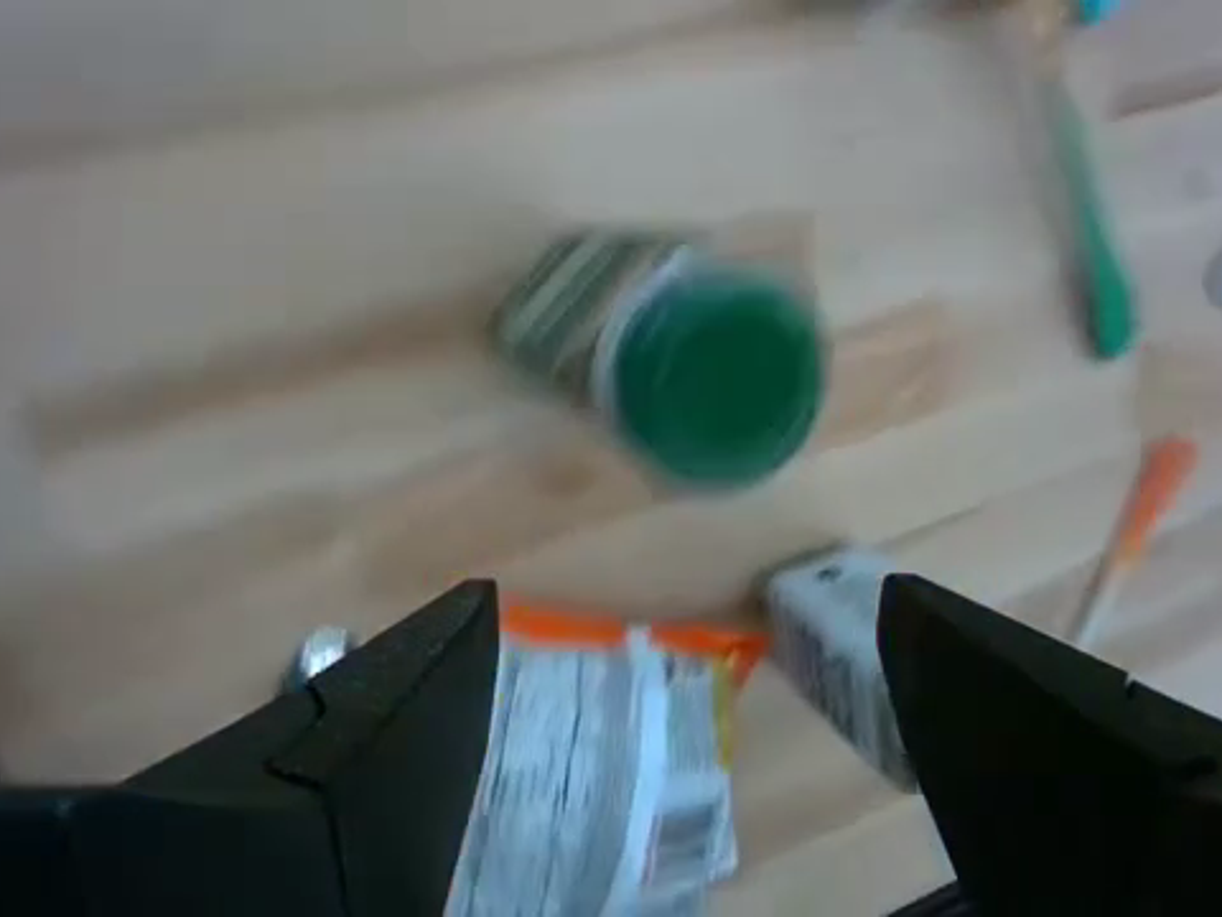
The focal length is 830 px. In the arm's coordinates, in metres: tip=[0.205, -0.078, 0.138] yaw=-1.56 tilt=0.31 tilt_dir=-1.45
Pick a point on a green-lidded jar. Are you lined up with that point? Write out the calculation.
Green-lidded jar: at (688, 370)
Going straight down, the gripper lands at: (495, 377)
Error right in the image ≈ 0.020 m
Error up in the image ≈ 0.022 m
Image right, in the arm's axes = (cos(yaw), sin(yaw)) = (cos(-1.56), sin(-1.56)) = (0.011, -1.000)
Image up, in the arm's axes = (-sin(yaw), cos(yaw)) = (1.000, 0.011)
Move = error right × image right + error up × image up = 0.020 × (0.011, -1.000) + 0.022 × (1.000, 0.011) = (0.022, -0.020) m
Target = tip + move = (0.205, -0.078) + (0.022, -0.020) = (0.227, -0.098) m
Length of the move = √(0.022² + (-0.020)²) = 0.030 m
Lined up (within 0.02 m)? 0.030 ≥ 0.02, so no
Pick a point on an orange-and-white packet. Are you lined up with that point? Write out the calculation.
Orange-and-white packet: at (591, 742)
Going straight down, the gripper lands at: (495, 377)
Error right in the image ≈ 0.017 m
Error up in the image ≈ -0.103 m
Image right, in the arm's axes = (cos(yaw), sin(yaw)) = (cos(-1.56), sin(-1.56)) = (0.011, -1.000)
Image up, in the arm's axes = (-sin(yaw), cos(yaw)) = (1.000, 0.011)
Move = error right × image right + error up × image up = 0.017 × (0.011, -1.000) + (-0.103) × (1.000, 0.011) = (-0.103, -0.018) m
Target = tip + move = (0.205, -0.078) + (-0.103, -0.018) = (0.102, -0.096) m
Length of the move = √((-0.103)² + (-0.018)²) = 0.105 m
Lined up (within 0.02 m)? 0.105 ≥ 0.02, so no
